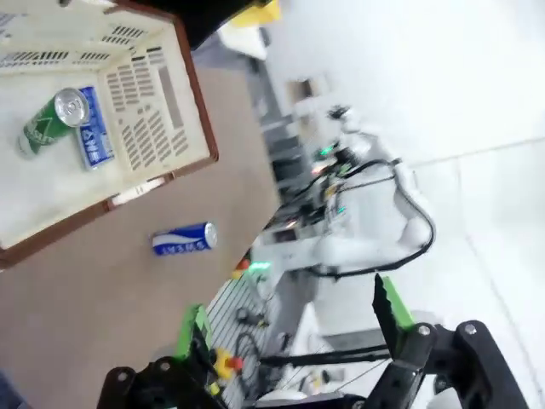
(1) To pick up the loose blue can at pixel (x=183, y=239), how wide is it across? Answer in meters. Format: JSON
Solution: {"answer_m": 0.049}
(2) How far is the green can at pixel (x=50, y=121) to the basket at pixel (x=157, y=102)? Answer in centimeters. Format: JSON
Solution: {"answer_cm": 21.8}
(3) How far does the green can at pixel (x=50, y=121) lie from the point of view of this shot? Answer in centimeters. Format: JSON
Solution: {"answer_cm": 28.0}
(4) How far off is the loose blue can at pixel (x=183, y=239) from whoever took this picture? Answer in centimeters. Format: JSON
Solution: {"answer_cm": 55.1}
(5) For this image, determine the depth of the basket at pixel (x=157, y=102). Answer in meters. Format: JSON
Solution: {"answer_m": 0.474}
